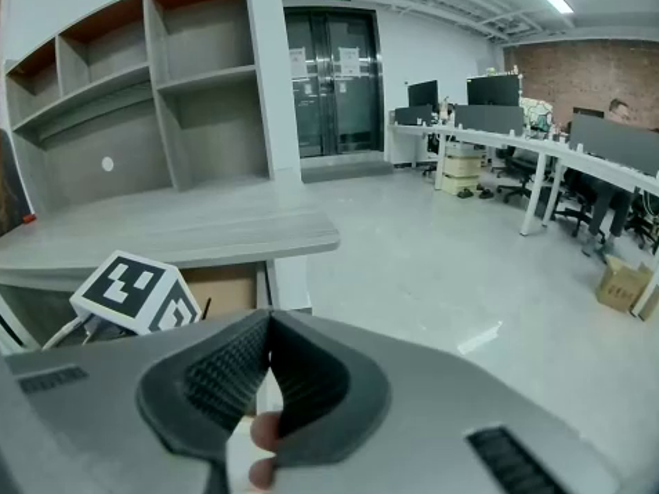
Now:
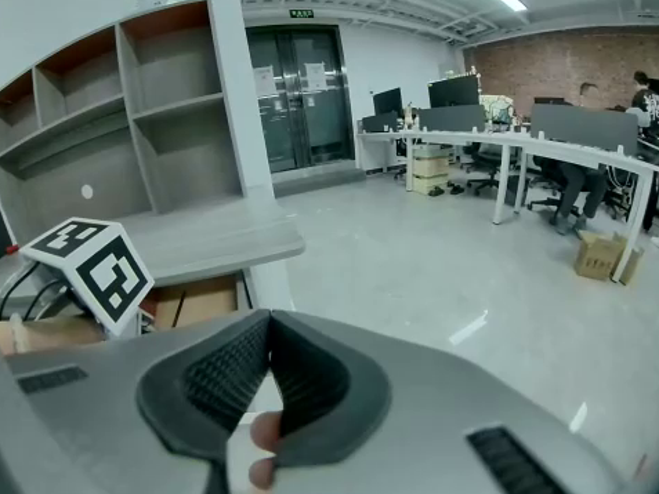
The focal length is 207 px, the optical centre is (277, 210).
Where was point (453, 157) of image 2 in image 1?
[485, 160]
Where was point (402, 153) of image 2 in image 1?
[434, 150]
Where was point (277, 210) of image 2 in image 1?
[303, 197]
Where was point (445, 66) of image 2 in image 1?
[484, 64]
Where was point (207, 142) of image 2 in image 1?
[235, 119]
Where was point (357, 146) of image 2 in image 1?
[386, 138]
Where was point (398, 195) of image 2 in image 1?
[426, 193]
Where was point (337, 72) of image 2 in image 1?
[372, 59]
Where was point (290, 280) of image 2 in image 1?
[308, 273]
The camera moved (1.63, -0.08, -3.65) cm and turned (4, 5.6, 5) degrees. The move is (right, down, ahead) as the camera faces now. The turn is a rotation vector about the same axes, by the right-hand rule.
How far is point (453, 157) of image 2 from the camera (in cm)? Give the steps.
Same point in image 1: (485, 160)
Lens distortion: too large to triangulate
Depth ≈ 339.5 cm
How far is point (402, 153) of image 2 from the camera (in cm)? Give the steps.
Same point in image 1: (434, 150)
Lens distortion: too large to triangulate
Depth ≈ 275.7 cm
